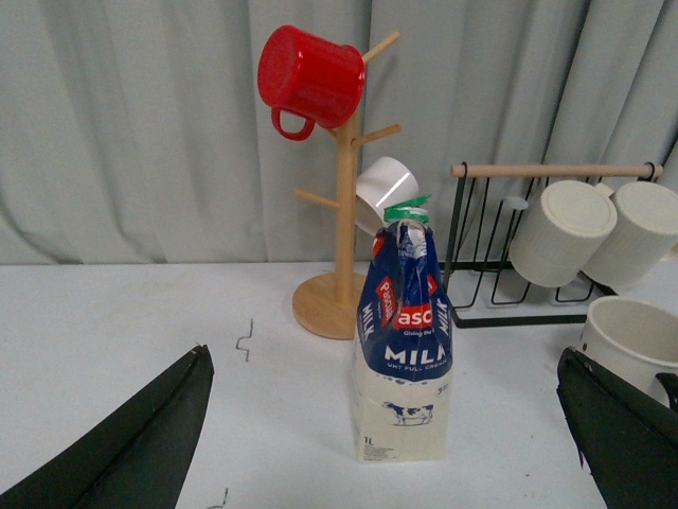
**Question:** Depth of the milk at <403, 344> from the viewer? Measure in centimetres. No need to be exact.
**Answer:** 27

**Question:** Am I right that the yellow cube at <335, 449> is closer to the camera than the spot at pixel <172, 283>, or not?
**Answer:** Not visible

